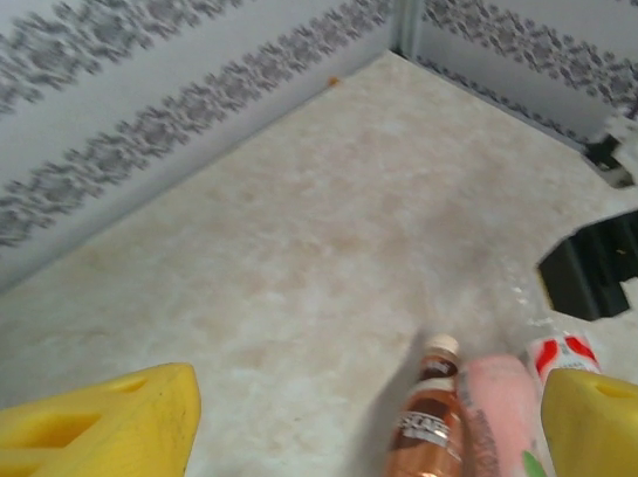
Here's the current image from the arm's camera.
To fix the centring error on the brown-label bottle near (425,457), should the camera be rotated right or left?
right
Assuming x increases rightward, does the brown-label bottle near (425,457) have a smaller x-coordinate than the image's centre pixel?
no
